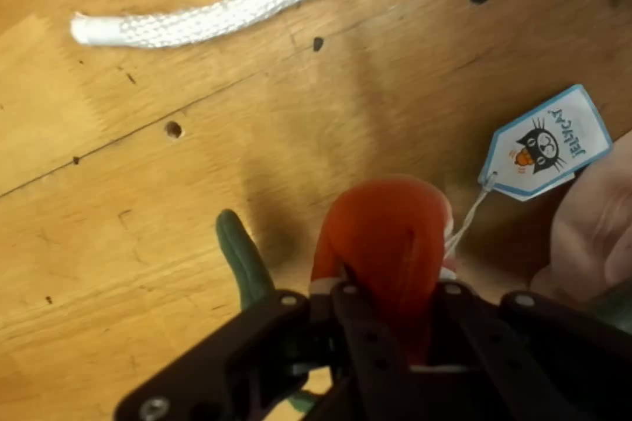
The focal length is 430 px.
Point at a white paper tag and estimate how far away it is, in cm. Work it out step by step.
Position in the image: (548, 144)
Endpoints: (520, 116), (560, 184)
Span in pixels = sqrt((560 - 520)^2 + (184 - 116)^2) = 79 px
Real span: about 3.5 cm
Depth = focal length * real span / span in pixels = 430 * 3.5 / 79 = 19.1 cm
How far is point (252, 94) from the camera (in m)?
0.213
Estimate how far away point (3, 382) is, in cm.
35.2
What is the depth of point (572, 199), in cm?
18.7
